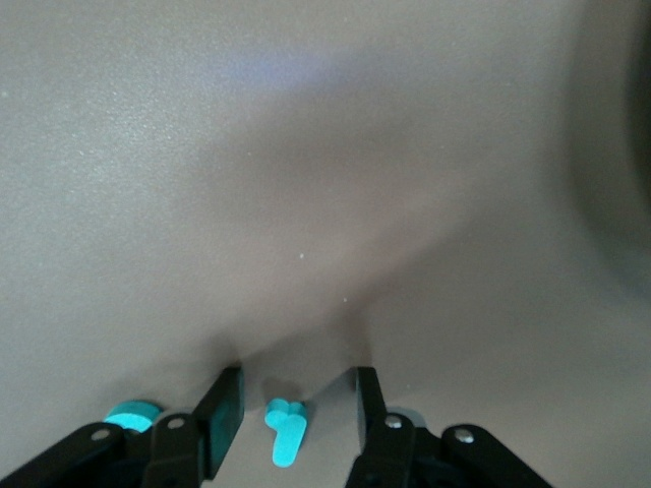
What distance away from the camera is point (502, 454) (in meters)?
0.099

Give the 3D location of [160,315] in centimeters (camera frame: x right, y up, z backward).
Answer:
(-6.2, -2.6, -14.5)

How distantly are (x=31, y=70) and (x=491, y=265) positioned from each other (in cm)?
16.9

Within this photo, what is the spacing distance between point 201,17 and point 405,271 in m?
0.108

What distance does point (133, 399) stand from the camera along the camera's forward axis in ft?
0.503

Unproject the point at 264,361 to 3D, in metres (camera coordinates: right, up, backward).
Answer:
(-0.024, -0.045, -0.153)

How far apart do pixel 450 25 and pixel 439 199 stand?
0.185 feet

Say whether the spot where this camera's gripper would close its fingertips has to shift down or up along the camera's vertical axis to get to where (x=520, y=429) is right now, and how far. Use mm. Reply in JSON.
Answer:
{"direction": "down", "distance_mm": 20}

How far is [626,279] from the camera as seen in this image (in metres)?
0.152

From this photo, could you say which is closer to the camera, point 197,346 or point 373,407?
point 373,407

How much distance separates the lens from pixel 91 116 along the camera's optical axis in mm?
126

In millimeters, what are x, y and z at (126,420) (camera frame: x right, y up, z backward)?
(-76, -66, -147)

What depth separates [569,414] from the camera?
0.551 ft

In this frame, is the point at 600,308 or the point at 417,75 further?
the point at 600,308

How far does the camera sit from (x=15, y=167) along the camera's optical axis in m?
0.129

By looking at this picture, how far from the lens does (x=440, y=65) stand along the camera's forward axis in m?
0.128

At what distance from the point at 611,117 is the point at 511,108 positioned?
36mm

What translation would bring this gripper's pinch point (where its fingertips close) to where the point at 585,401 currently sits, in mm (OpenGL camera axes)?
(121, -7, -3)

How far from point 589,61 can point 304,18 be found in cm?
9.5

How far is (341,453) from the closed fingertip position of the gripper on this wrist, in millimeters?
33

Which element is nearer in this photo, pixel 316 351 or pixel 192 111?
pixel 192 111

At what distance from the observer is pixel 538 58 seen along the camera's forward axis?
12.9cm

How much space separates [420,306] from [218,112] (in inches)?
3.95

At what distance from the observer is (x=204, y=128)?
129mm

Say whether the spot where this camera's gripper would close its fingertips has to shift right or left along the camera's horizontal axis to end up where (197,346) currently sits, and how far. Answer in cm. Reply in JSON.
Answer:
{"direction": "left", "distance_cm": 3.9}
